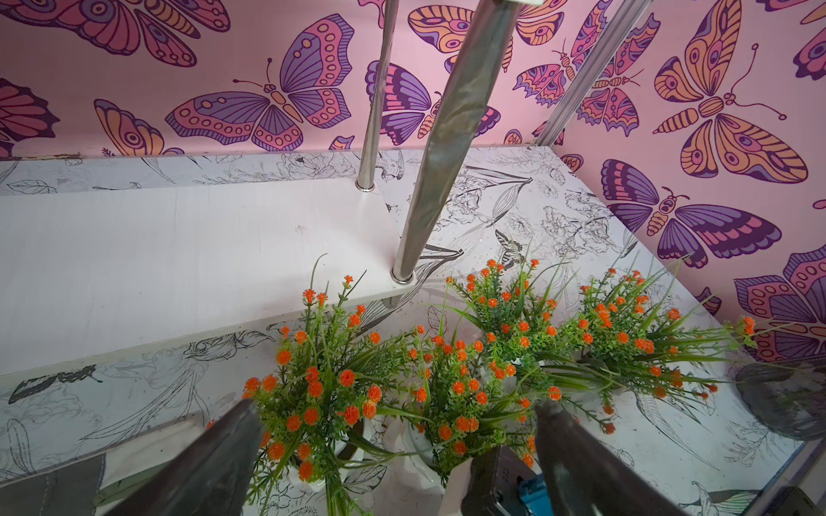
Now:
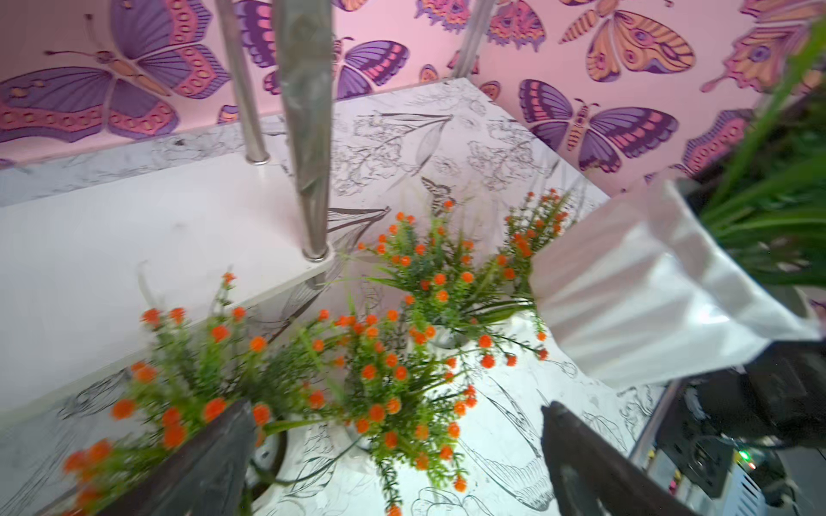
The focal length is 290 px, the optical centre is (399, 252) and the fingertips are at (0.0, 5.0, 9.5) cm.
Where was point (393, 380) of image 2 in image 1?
[473, 402]
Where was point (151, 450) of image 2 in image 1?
[292, 397]
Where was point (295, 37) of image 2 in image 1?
[457, 117]
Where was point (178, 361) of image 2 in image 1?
[314, 333]
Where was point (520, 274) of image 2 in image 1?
[595, 343]
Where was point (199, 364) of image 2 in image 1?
[327, 340]
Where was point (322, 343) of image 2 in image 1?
[416, 352]
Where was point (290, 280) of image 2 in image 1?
[378, 294]
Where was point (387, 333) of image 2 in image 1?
[471, 360]
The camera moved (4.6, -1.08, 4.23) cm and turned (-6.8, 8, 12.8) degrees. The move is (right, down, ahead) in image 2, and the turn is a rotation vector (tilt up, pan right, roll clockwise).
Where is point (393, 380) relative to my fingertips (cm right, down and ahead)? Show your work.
In image 1: (473, 402)
Lens distortion: small
Corrected for the turn = (473, 402) rotated by (6.8, -8, -12.8) degrees = (454, 343)
Disparity in x = 454 - 393 = 61 px
Pixels from centre = 454 - 399 = 55 px
Depth = (focal length * move right - pixels from centre * move ahead) / disparity = (290 * 4.6 - 55 * 4.23) / 61 = (1334 - 232.65) / 61 = 1101.35 / 61 = 18.1 cm
Right of the camera ~ -0.4 cm
Down from the camera ~ 7.5 cm
From the fingertips = (right, down, depth) - fingertips = (-0.4, 7.5, 18.1) - (0.0, 5.0, 9.5) = (-0.4, 2.5, 8.6) cm
Between the fingers? no
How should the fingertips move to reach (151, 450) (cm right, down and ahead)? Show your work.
In image 1: (292, 397)
Lens distortion: small
Corrected for the turn = (292, 397) rotated by (6.8, -8, -12.8) degrees = (283, 387)
Disparity in x = 283 - 151 = 132 px
Pixels from centre = 283 - 399 = -116 px
Depth = (focal length * move right - pixels from centre * move ahead) / disparity = (290 * 4.6 - (-116) * 4.23) / 132 = (1334 - (-490.68)) / 132 = 1824.68 / 132 = 13.8 cm
Right of the camera ~ -11.8 cm
Down from the camera ~ 8.9 cm
From the fingertips = (right, down, depth) - fingertips = (-11.8, 8.9, 13.8) - (0.0, 5.0, 9.5) = (-11.8, 3.9, 4.3) cm
Between the fingers? no
